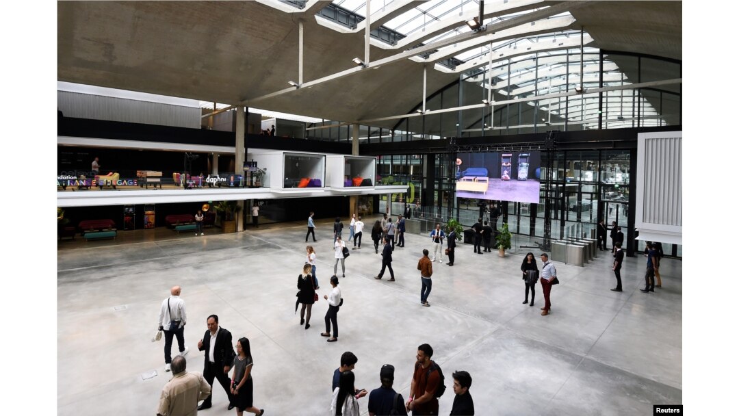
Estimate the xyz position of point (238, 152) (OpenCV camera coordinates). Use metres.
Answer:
(-7.40, -3.11, 21.06)

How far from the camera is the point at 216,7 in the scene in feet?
44.3

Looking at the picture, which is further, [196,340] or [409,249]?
[409,249]

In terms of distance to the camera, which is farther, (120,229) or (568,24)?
(120,229)

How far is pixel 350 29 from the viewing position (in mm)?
17266

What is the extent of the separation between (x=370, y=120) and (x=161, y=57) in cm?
1337

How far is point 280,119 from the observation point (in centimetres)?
2606

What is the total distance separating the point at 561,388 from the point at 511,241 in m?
12.3

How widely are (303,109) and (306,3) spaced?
918 centimetres

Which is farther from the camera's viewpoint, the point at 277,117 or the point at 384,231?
the point at 277,117

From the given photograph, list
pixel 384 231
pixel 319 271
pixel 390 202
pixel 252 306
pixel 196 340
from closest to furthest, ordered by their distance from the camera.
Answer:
pixel 196 340, pixel 252 306, pixel 319 271, pixel 384 231, pixel 390 202

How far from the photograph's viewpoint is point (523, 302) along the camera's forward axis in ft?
32.1

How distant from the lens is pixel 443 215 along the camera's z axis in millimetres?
22422

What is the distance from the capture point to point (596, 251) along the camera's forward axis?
16.2 meters

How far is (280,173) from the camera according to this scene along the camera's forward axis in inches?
751

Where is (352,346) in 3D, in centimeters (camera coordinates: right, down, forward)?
(-33, 260, 700)

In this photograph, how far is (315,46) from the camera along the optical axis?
56.9ft

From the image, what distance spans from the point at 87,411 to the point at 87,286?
6.81m

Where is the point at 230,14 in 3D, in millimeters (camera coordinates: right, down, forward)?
(-5224, -7252, 14000)

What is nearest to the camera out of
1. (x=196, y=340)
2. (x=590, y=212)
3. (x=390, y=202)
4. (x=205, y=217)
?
(x=196, y=340)

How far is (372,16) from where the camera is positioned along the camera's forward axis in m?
15.5

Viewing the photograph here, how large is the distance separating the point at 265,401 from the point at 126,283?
7.82 m

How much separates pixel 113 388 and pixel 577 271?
13.7 meters
